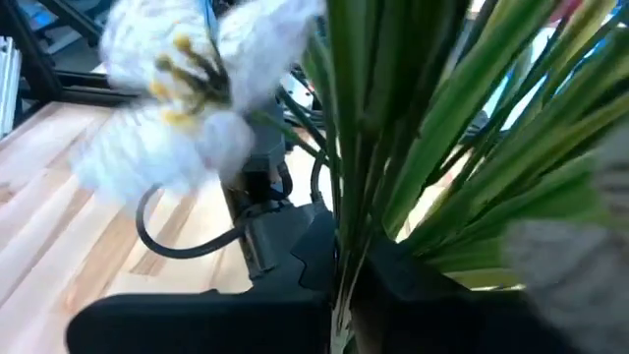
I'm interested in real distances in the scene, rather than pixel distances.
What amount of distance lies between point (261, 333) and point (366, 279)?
44 mm

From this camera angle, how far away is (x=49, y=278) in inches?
12.57

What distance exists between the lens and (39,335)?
0.282 metres

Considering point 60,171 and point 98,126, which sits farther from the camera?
point 98,126

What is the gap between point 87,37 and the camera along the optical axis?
45.4 centimetres

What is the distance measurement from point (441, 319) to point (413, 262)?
0.028m

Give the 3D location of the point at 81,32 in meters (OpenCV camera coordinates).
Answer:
(-0.330, -0.200, 0.449)

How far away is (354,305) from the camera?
87 mm

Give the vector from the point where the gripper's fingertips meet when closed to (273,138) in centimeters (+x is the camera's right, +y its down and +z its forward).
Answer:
(-3.9, -4.4, 12.3)

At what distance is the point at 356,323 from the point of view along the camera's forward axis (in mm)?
85

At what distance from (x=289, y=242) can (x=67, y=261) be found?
0.272 m

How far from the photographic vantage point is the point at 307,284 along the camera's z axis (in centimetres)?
6.0

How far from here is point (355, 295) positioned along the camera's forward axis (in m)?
0.084

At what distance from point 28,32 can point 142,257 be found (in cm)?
39.9

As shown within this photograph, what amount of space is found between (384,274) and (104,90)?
634mm

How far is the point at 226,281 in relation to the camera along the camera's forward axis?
0.328 meters

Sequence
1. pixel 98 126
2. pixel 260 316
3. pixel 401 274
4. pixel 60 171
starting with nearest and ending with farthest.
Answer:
pixel 260 316, pixel 401 274, pixel 60 171, pixel 98 126

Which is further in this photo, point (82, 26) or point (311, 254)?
point (82, 26)

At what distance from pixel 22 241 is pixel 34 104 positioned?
0.289 metres

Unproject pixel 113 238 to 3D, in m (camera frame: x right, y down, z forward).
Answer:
(-0.225, 0.073, 0.357)

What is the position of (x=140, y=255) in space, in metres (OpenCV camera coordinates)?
(-0.187, 0.088, 0.344)

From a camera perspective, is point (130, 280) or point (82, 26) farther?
point (82, 26)

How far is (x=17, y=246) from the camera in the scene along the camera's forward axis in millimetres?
343

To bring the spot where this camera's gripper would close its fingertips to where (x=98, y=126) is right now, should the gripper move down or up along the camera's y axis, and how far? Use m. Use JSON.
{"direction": "up", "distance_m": 0.094}

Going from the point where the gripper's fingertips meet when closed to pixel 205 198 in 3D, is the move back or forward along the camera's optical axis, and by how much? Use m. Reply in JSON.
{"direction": "forward", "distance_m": 0.299}

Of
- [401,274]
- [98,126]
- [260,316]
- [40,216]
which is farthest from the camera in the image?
[98,126]

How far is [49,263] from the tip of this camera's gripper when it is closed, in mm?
370
